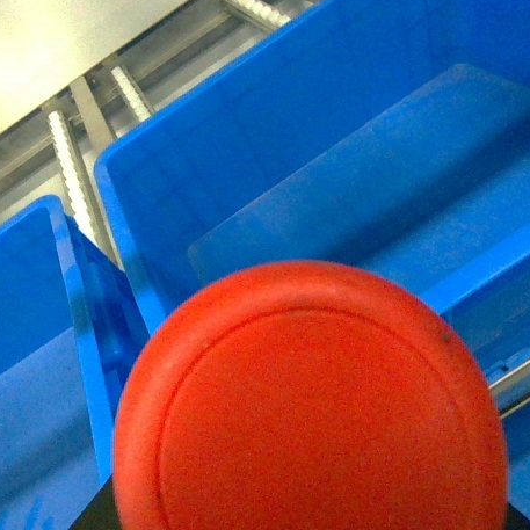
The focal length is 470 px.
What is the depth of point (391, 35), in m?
0.476
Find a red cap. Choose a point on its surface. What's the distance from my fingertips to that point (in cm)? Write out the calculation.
Where the fingertips would meet: pixel (268, 368), depth: about 10.0 cm
Red cap: pixel (304, 397), depth: about 6.7 cm
Ahead = object depth - fingertip depth = 6.7 - 10.0 = -3.3 cm
Right of the fingertips: about 0.2 cm
Down from the fingertips: about -0.3 cm
Distance = sqrt(ahead^2 + right^2 + down^2) = sqrt((-3.3)^2 + 0.2^2 + (-0.3)^2) = 3.3 cm
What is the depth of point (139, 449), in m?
0.064
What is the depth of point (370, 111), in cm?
53.0
